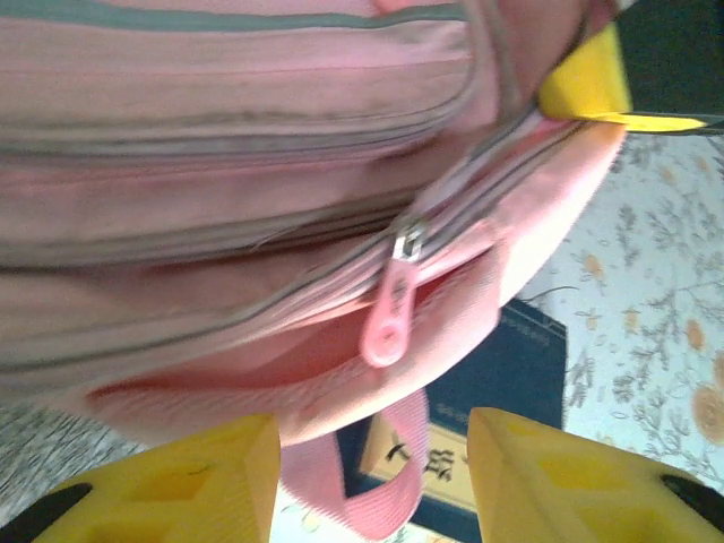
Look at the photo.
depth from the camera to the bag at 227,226 0.139 m
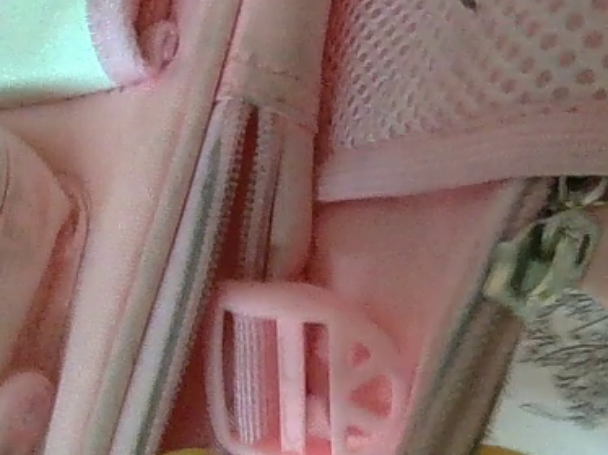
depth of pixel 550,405 0.151 m
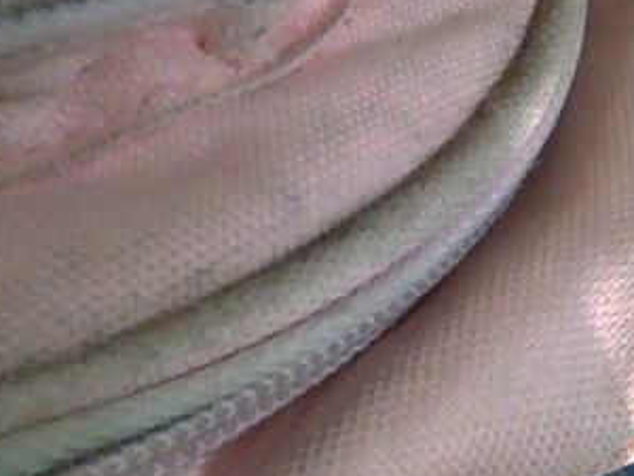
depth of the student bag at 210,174 0.079 m
